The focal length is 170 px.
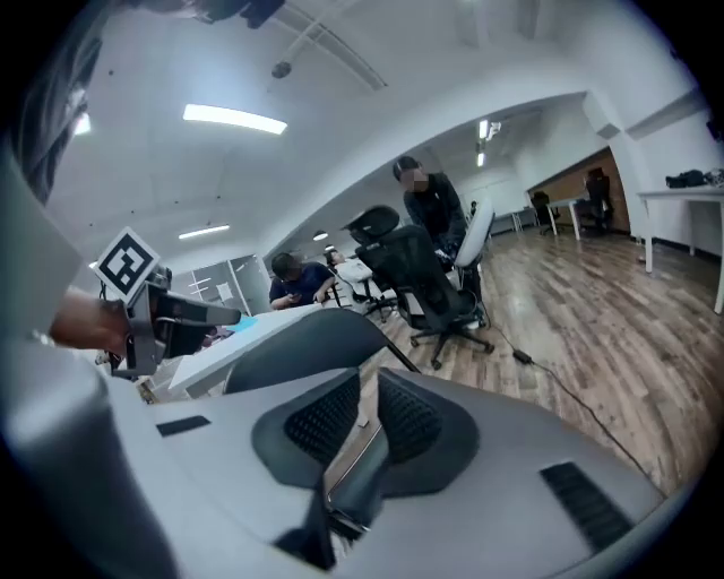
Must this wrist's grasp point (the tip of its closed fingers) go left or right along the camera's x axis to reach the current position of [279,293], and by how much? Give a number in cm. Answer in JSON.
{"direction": "left", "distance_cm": 79.9}

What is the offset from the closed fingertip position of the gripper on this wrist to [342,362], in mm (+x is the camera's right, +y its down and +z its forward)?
(-46, 140, 298)

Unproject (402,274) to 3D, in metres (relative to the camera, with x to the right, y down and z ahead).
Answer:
(0.220, -0.065, 0.950)

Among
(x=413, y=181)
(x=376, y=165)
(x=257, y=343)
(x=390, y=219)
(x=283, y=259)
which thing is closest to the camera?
(x=257, y=343)

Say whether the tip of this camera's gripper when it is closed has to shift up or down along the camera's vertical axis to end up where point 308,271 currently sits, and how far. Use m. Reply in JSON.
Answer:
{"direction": "up", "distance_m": 0.187}

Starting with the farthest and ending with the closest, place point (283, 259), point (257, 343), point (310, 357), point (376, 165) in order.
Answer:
point (376, 165)
point (283, 259)
point (257, 343)
point (310, 357)

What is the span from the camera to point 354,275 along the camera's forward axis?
2.218 meters

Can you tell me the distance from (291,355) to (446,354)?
3.922 ft

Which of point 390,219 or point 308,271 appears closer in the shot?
point 390,219

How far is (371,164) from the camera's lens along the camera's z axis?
2.456m

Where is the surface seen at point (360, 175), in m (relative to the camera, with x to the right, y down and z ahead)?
(-0.052, -1.888, 2.637)

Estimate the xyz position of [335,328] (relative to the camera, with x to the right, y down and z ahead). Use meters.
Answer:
(-0.073, 0.112, 0.436)

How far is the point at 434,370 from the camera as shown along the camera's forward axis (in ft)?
3.501

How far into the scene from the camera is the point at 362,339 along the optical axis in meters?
0.458

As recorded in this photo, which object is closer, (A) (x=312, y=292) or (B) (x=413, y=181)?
(B) (x=413, y=181)

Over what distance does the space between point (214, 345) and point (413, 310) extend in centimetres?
111.6

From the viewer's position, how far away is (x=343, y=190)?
2.926 m

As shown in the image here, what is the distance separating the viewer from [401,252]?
0.835 meters

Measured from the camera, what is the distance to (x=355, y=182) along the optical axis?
275.7 cm

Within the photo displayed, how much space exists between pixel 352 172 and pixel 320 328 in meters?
3.087

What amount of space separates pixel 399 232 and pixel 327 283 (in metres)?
1.165

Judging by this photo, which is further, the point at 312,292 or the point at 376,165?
the point at 376,165

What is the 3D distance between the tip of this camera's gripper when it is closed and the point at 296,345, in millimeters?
315

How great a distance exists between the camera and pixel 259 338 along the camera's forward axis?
50.5 centimetres

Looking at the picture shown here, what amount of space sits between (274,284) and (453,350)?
1694mm

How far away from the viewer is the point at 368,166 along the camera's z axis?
2.501m

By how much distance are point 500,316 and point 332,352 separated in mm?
1591
